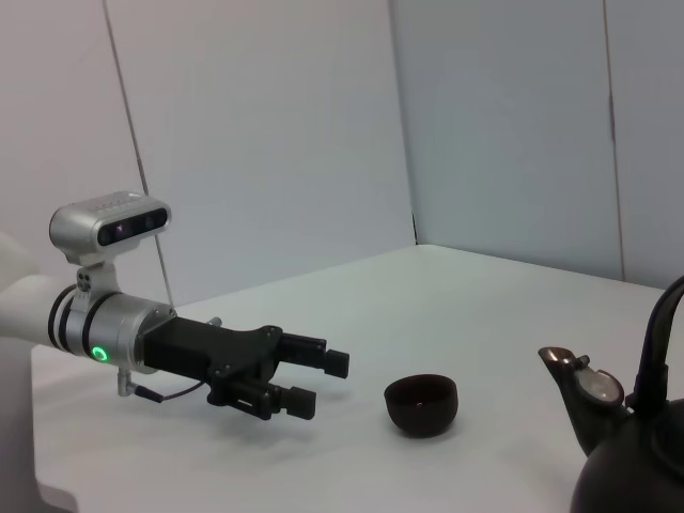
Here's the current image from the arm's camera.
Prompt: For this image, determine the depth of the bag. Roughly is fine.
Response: Bag not found.

Prompt: Locate the teacup and estimate the distance from the camera (cm).
Response: [422, 404], 46 cm

Prompt: How far off is the spot at [467, 134] from the spot at [127, 343]? Roughly is fine.
Response: 58 cm.

